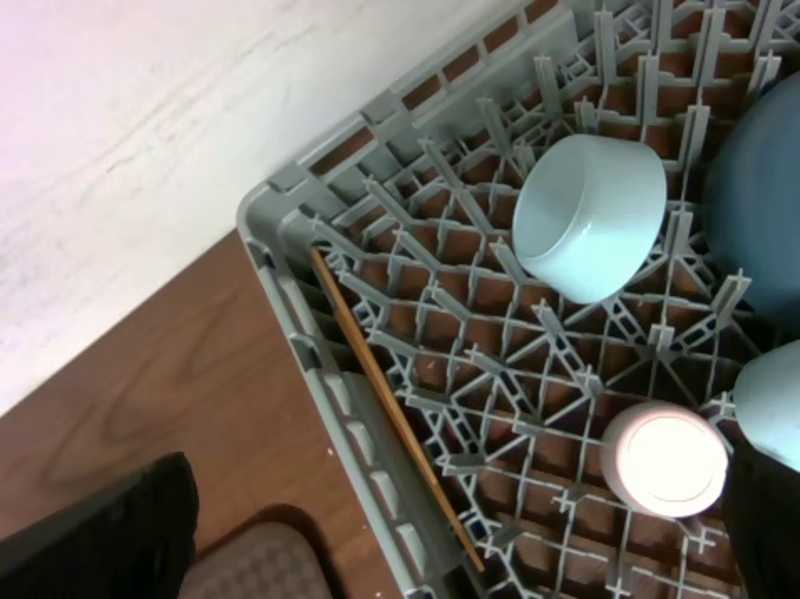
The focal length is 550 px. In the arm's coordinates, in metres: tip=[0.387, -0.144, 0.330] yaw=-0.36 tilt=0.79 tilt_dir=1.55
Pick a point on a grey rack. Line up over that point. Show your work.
Grey rack: pixel (646, 69)
Spot straight below the gripper: (594, 479)
Gap right in the picture ≈ 0.063 m
Gap up in the picture ≈ 0.277 m
Picture right, in the arm's axes = (cos(yaw), sin(yaw)) = (cos(-0.36), sin(-0.36)) = (0.936, -0.352)
Picture up, in the arm's axes = (-sin(yaw), cos(yaw)) = (0.352, 0.936)
Move = gap right * picture right + gap up * picture up = 0.063 * (0.936, -0.352) + 0.277 * (0.352, 0.936) = (0.156, 0.237) m
Target = tip + move = (0.387, -0.144) + (0.156, 0.237) = (0.543, 0.093) m
Length of the move = sqrt(0.156^2 + 0.237^2) = 0.284 m
Lined up before the move (within 0.02 m)? 0.284 >= 0.02, so no
